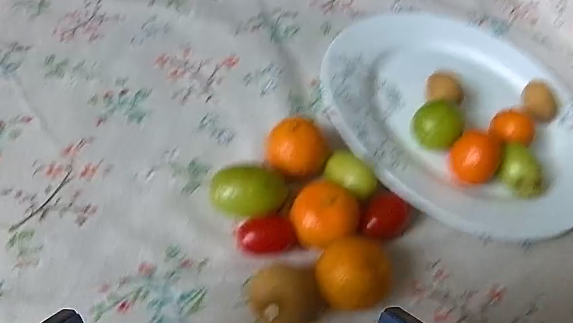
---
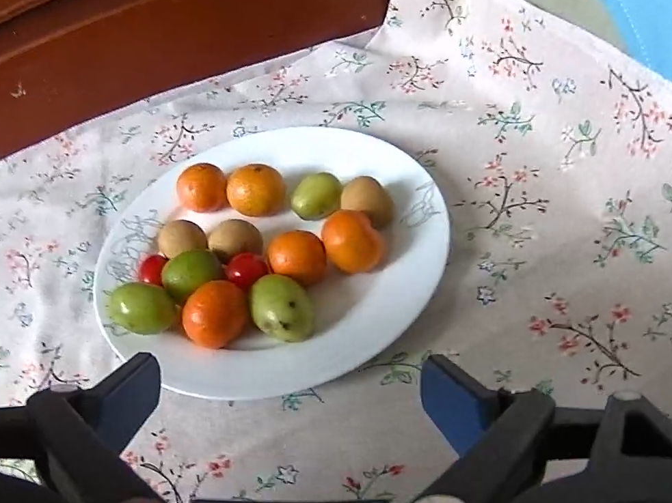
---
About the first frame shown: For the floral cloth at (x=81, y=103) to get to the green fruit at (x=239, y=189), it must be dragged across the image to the right.
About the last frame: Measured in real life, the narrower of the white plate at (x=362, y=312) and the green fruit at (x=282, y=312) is the green fruit.
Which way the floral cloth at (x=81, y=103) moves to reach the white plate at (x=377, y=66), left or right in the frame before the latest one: right.
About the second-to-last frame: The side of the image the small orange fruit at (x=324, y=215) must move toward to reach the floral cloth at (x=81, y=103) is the left.
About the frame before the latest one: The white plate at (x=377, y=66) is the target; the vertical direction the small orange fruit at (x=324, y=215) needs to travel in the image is up.
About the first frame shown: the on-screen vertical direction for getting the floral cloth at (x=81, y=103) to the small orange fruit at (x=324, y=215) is down
